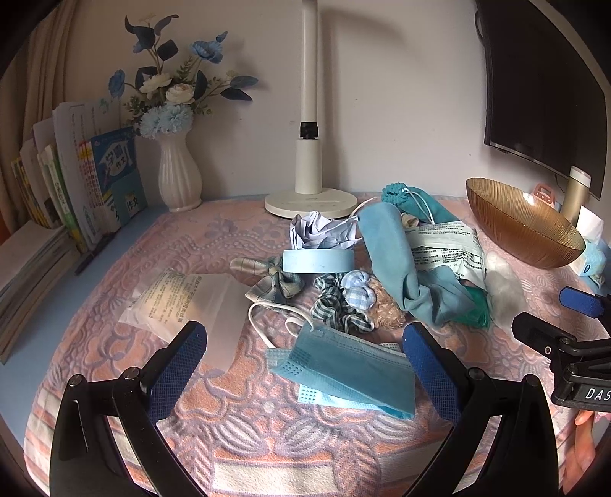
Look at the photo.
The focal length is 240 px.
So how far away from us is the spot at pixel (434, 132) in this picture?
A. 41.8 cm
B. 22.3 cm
A
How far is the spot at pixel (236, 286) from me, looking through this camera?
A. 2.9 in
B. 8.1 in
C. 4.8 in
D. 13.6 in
B
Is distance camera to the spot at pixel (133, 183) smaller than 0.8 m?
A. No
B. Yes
B
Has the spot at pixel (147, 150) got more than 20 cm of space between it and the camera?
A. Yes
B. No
A
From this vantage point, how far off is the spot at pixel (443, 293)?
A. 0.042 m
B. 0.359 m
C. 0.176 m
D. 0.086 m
C
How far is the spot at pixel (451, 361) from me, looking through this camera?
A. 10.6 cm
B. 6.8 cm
B
